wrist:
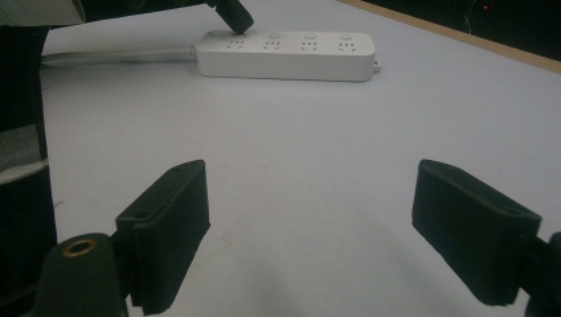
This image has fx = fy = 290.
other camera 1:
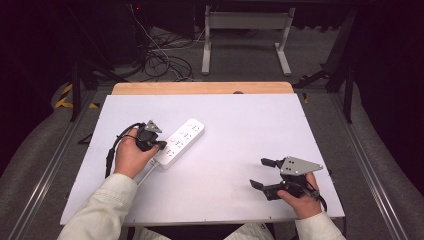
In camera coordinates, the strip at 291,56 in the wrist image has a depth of 309 mm.
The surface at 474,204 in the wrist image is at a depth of 75 mm.
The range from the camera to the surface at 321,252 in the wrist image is 172 mm.
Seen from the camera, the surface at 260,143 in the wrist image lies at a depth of 245 mm.
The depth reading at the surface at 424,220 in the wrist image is 95 mm.
